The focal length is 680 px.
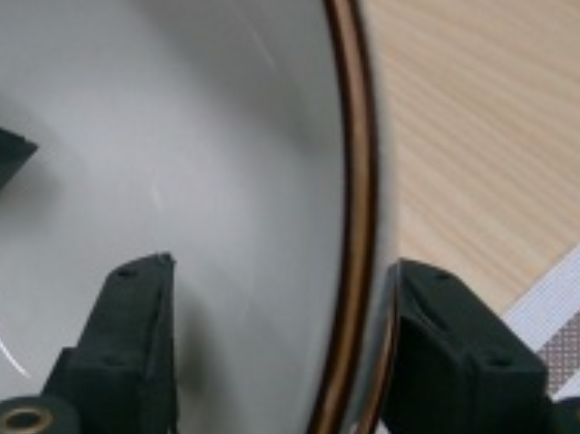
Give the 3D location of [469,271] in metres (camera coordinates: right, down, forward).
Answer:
(0.056, 0.018, 0.220)

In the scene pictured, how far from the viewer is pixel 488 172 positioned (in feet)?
0.811

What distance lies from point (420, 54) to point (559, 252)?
0.321 ft

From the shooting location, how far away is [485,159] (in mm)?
251

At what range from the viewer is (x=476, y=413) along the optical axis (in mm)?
71

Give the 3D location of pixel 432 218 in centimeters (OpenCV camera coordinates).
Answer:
(4.7, 0.1, 23.1)

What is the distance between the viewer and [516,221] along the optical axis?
0.773 ft

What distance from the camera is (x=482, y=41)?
29.1 cm

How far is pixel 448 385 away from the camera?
7.4 centimetres

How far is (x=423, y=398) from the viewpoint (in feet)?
0.257

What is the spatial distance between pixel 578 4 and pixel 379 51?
0.335ft

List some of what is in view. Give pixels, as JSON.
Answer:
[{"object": "bowl", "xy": [32, 23]}]

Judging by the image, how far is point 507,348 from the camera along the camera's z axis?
75 millimetres
